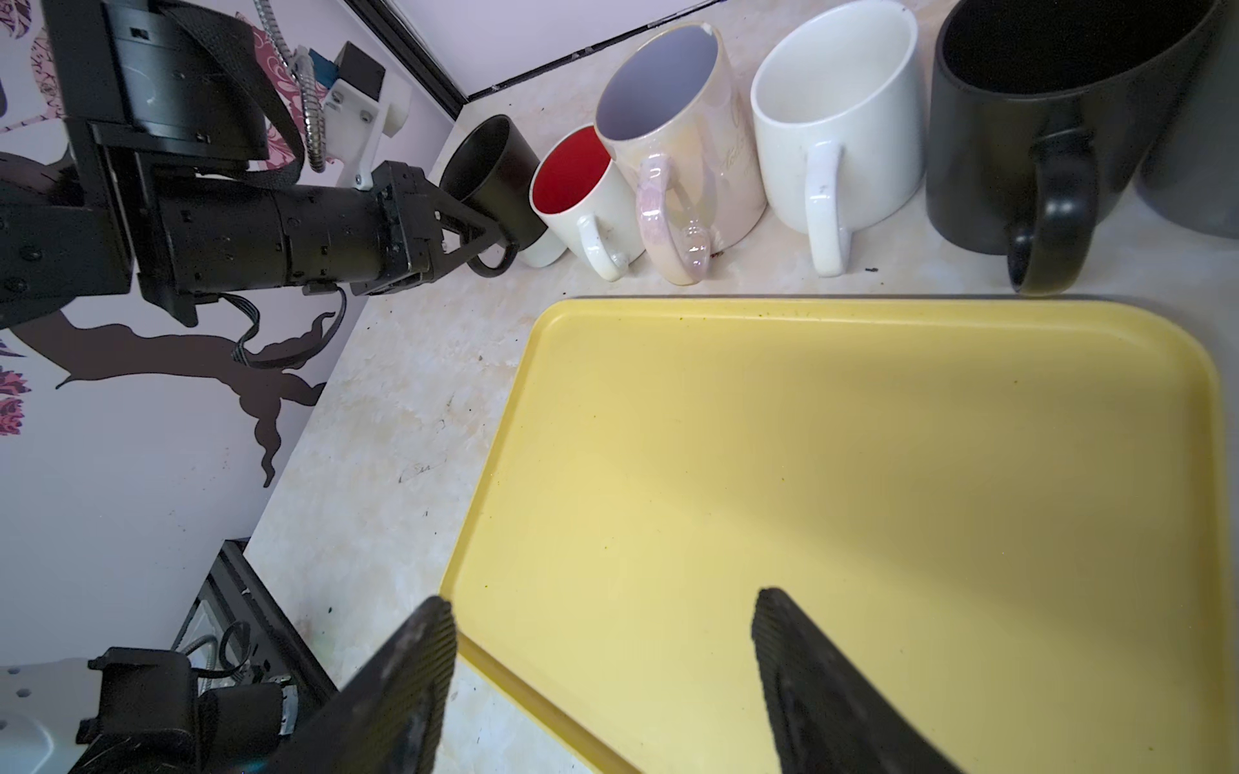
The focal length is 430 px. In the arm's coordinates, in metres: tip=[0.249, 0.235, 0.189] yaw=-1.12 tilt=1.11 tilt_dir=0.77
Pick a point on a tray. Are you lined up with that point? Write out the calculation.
Tray: at (837, 469)
Where the gripper would land, going straight down: (780, 632)
Gap right in the picture ≈ 0.046 m
Gap up in the picture ≈ 0.070 m
Picture right, in the arm's axes = (cos(yaw), sin(yaw)) = (cos(-1.12), sin(-1.12)) = (0.436, -0.900)
Picture up, in the arm's axes = (-sin(yaw), cos(yaw)) = (0.900, 0.436)
Move = gap right × picture right + gap up × picture up = 0.046 × (0.436, -0.900) + 0.070 × (0.900, 0.436) = (0.083, -0.011) m
Goal = tip + move = (0.249, 0.235) + (0.083, -0.011) = (0.332, 0.224) m
Length of the move = √(0.083² + (-0.011)²) = 0.084 m
Lined up (within 0.02 m)? 0.084 ≥ 0.02, so no
